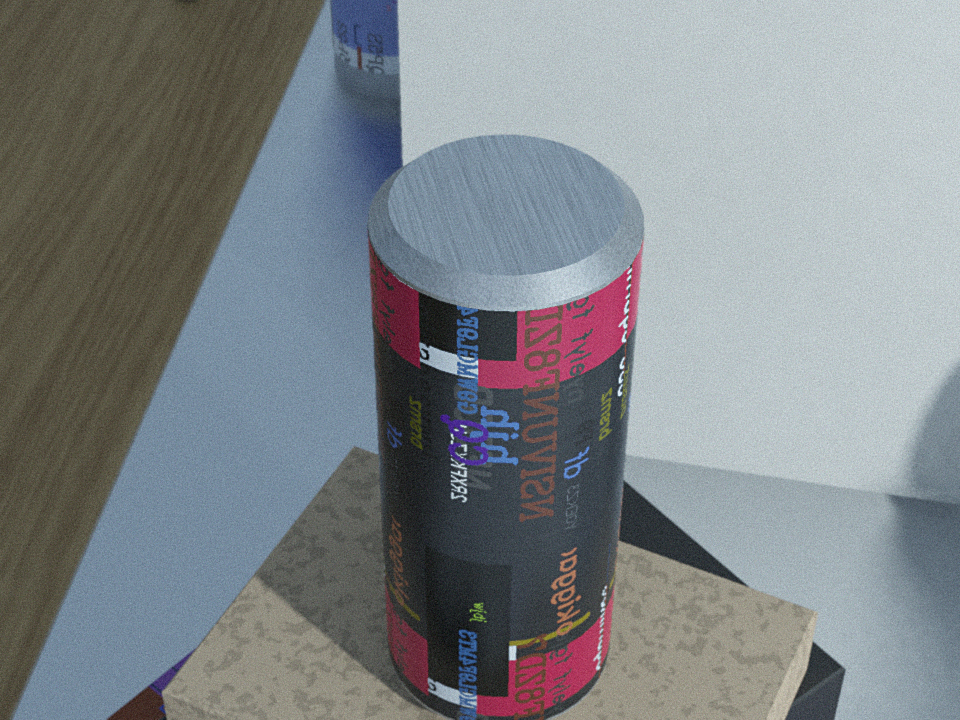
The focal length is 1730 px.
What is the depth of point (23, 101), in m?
2.402
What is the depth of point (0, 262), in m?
2.135
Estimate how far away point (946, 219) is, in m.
0.598
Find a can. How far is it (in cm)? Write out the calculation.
Pixel: (502, 418)
Edges: (377, 427), (627, 427)
Size in the image = 627 - 377 = 250 px
True size ~ 5.1 cm
Depth = focal length * true size / size in the image = 1730 * 5.1 / 250 = 35.3 cm
